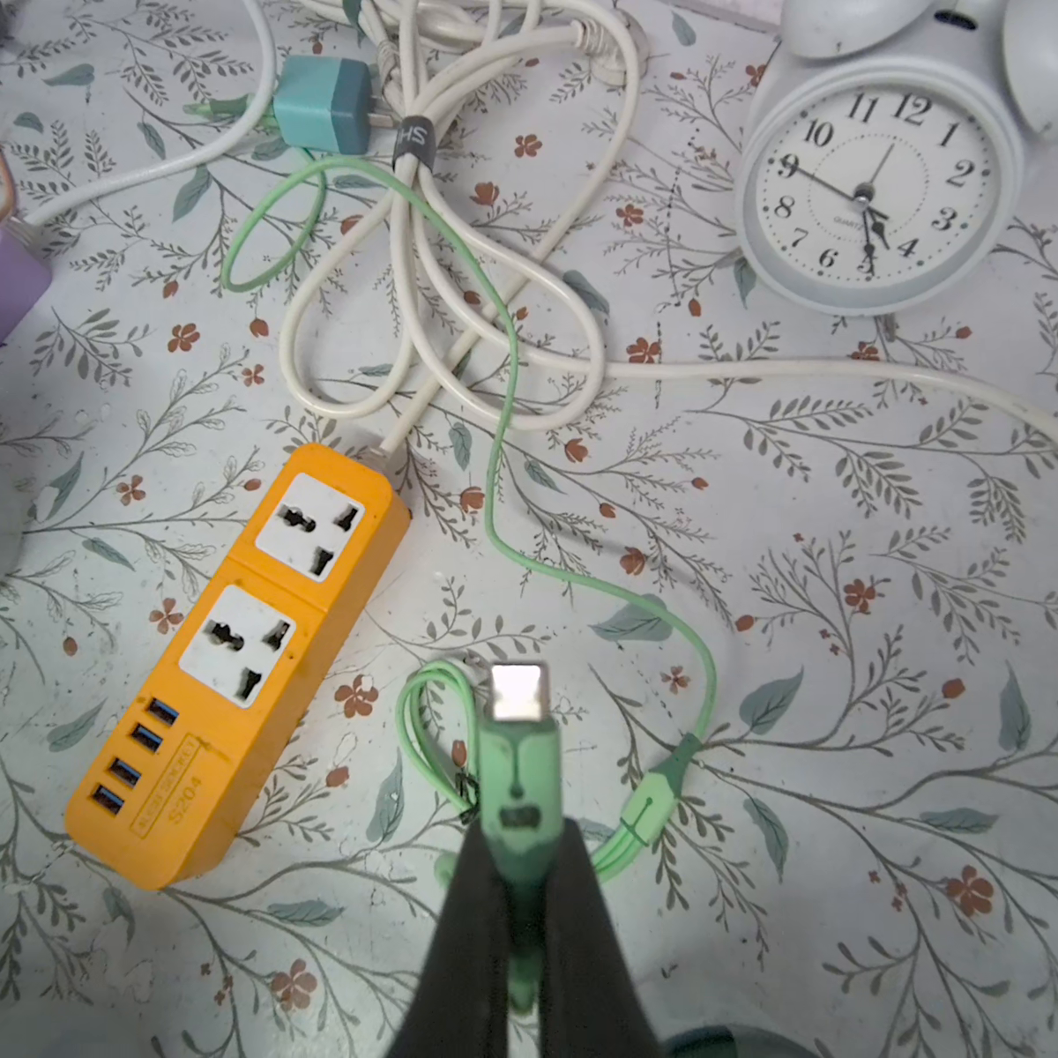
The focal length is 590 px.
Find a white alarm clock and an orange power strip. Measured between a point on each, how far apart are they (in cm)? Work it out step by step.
White alarm clock: at (910, 100), depth ≈ 21.3 cm
Orange power strip: at (157, 809), depth ≈ 20.9 cm
Difference across the image ≈ 35.8 cm
Depth difference = 21.3 - 20.9 = 0.4 cm
Straight-line distance = sqrt(difference across the image^2 + depth difference^2) = sqrt(35.8^2 + 0.4^2) = 35.8 cm
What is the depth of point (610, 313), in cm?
30.4
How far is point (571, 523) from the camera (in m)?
0.270
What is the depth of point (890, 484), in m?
0.271
